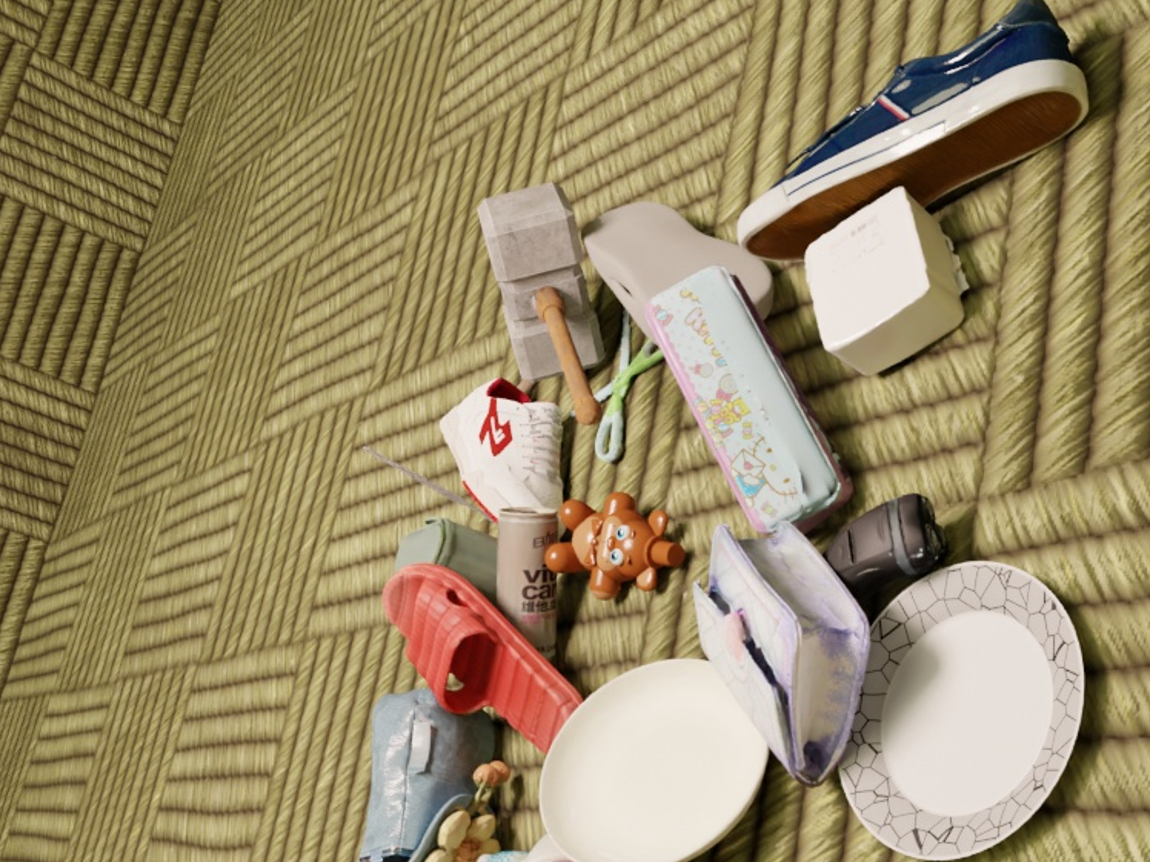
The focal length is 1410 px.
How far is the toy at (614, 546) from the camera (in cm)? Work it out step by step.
Edges: (544, 554), (685, 554)
True span across the line of sight ≈ 12.0 cm
Span in pixels = 685 − 544 = 141 px
Depth = focal length × true span ÷ span in pixels = 1410 × 12.0 ÷ 141 = 120.0 cm
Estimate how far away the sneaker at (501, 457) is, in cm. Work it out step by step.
Edges: (497, 378), (497, 519)
True span across the line of sight ≈ 13.6 cm
Span in pixels = 519 − 378 = 141 px
Depth = focal length × true span ÷ span in pixels = 1410 × 13.6 ÷ 141 = 136.0 cm
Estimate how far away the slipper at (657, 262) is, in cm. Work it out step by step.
Edges: (596, 269), (769, 269)
True span across the line of sight ≈ 15.2 cm
Span in pixels = 769 − 596 = 173 px
Depth = focal length × true span ÷ span in pixels = 1410 × 15.2 ÷ 173 = 123.9 cm
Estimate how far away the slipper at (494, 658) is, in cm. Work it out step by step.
Edges: (391, 577), (552, 744)
True span across the line of sight ≈ 19.9 cm
Span in pixels = √((552 − 391)² + (744 − 577)²) = 232 px
Depth = focal length × true span ÷ span in pixels = 1410 × 19.9 ÷ 232 = 120.9 cm
